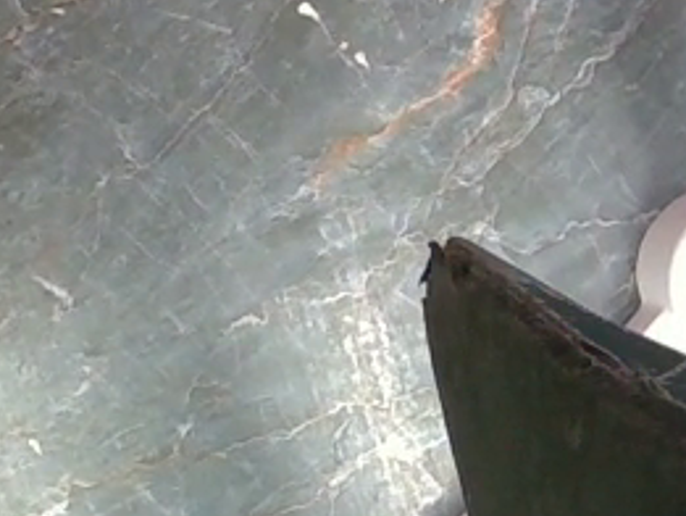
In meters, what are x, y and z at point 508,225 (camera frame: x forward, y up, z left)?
(0.364, 0.012, -0.054)

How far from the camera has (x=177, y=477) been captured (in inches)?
14.29

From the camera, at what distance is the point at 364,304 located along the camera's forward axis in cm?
36.2

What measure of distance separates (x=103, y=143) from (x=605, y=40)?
17.3 centimetres

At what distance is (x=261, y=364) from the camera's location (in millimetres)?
361

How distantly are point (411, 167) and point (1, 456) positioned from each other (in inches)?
6.91

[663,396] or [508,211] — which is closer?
[663,396]

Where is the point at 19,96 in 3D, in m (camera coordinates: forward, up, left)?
(0.341, 0.056, 0.111)

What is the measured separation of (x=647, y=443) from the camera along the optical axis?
0.093 meters

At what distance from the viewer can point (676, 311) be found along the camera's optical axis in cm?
34.9

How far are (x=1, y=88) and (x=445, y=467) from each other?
0.201 meters

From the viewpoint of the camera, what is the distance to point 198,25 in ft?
1.131

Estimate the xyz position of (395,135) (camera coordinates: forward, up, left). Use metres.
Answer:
(0.356, 0.042, -0.017)

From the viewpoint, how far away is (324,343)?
36.3 cm

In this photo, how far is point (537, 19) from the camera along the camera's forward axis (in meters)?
0.357

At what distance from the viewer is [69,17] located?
340mm

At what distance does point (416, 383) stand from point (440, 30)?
12.0 cm

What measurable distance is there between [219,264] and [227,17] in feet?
0.279

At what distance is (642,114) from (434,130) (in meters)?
0.069
